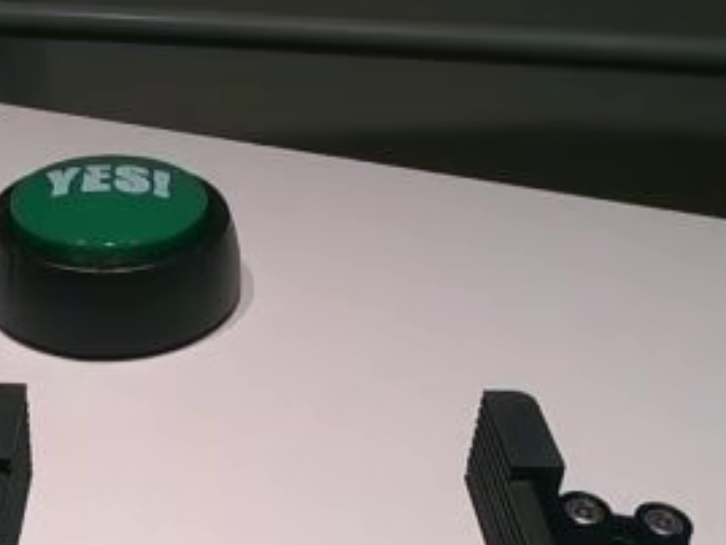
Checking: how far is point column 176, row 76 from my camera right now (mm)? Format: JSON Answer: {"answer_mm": 812}
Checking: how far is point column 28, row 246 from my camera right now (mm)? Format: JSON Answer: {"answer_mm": 312}
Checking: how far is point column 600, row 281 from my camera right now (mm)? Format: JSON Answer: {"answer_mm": 379}
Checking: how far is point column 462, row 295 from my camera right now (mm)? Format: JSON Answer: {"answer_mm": 366}
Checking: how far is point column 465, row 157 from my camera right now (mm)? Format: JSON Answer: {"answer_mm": 816}
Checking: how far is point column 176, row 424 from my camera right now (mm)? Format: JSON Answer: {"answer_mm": 296}
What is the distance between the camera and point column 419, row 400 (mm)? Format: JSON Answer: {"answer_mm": 314}
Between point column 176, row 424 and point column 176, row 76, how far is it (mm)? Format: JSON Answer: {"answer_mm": 559}
